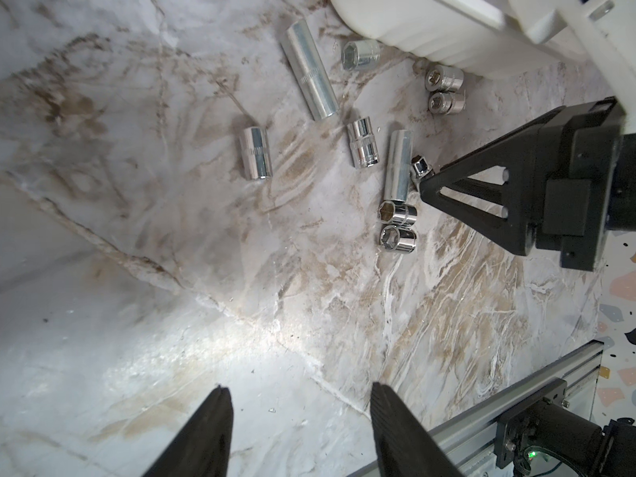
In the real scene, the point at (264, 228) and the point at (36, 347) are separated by 11.7 centimetres, point to point.
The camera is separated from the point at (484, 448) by 34.2 centimetres.
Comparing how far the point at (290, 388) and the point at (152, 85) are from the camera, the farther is the point at (290, 388).
